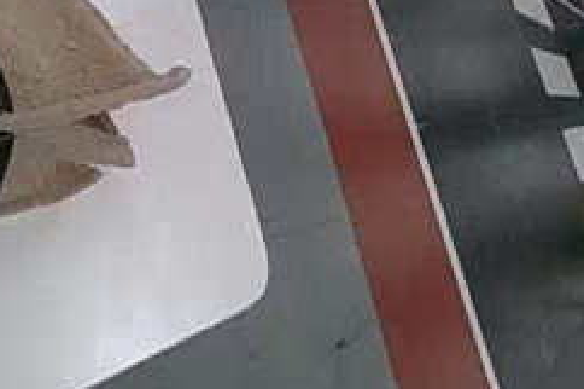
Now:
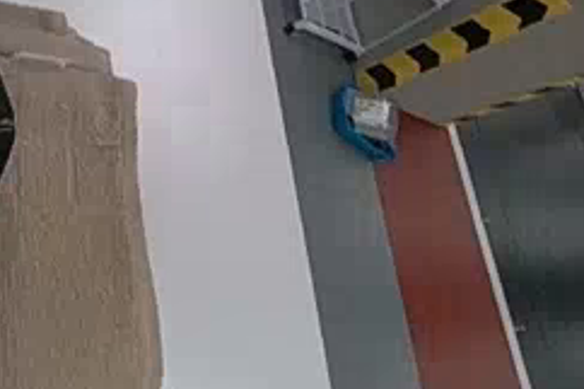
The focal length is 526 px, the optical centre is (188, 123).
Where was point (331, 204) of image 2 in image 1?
[245, 21]
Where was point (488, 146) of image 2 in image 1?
out of view
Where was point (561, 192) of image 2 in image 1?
[460, 15]
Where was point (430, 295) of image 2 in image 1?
[341, 99]
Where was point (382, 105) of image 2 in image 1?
out of view
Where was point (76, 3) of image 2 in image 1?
out of view
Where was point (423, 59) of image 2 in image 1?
out of view
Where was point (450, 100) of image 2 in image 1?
out of view
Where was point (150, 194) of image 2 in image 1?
out of view
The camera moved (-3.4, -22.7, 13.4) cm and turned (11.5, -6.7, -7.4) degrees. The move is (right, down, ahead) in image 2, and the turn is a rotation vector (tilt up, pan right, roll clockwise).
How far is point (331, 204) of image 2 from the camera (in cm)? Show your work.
Match in image 1: (245, 21)
Lens distortion: small
Corrected for the turn = (245, 21) rotated by (-11.5, 6.7, 7.4) degrees = (313, 139)
Shift in y = 139 − 204 = -65 px
Pixels from centre = 139 − 123 = 16 px
Depth = (focal length × move down − pixels from centre × move ahead) / shift = (526 × (-22.7) − 16 × 13.4) / (-65) = (-11940.2 − 214.4) / (-65) = -12154.6 / (-65) = 187.0 cm
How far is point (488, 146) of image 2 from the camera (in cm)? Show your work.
Match in image 1: out of view, so can't triangulate
Estimated depth ≈ 307.3 cm
